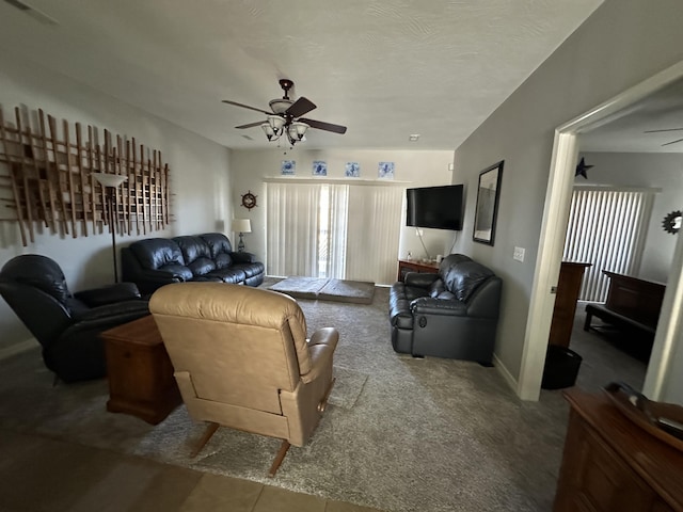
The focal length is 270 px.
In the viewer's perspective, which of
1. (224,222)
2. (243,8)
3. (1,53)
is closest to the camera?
(243,8)

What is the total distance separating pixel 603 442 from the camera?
92 centimetres

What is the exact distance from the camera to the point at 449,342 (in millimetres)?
2836

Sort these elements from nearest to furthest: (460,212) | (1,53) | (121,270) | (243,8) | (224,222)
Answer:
(243,8) → (1,53) → (121,270) → (460,212) → (224,222)

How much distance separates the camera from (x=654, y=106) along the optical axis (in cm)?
233

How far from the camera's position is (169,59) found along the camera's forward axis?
2.49 metres

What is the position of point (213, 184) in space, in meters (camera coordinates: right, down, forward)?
(-2.65, -1.50, 5.58)

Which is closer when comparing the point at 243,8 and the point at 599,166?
the point at 243,8

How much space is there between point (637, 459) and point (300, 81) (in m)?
3.40

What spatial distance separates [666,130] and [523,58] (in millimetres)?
2397

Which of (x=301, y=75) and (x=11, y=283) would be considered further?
(x=301, y=75)

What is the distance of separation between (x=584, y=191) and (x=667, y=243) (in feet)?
4.54

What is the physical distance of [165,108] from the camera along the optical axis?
375cm

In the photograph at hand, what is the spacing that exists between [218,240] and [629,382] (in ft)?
19.7

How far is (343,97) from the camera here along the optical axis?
10.4ft

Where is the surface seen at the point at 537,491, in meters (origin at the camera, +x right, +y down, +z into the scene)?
(1.10, 1.32, 1.50)

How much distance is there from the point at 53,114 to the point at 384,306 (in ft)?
15.8

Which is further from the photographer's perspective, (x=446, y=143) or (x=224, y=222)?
(x=224, y=222)

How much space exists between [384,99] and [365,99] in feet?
0.74

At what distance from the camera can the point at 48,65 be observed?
2754mm

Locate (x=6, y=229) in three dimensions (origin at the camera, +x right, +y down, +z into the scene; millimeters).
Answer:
(-3206, -251, 2570)

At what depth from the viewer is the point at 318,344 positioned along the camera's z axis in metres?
1.84

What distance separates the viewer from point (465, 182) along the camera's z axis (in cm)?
444
